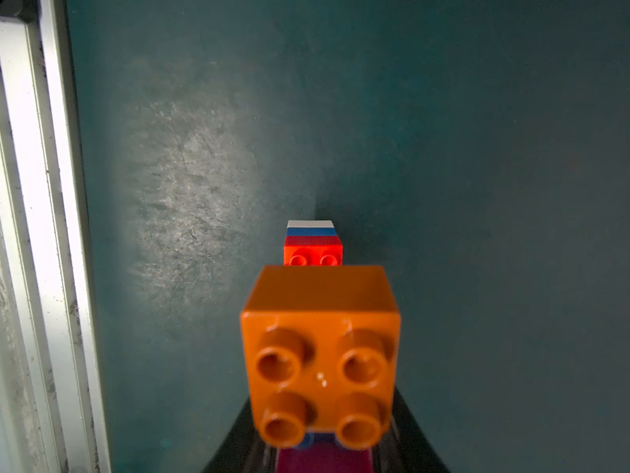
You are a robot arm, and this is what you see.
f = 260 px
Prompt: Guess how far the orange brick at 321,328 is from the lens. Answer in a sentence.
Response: It's 55 mm away.

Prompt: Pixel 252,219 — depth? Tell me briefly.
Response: Around 237 mm.

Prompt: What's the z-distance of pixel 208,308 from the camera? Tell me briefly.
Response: Approximately 253 mm.

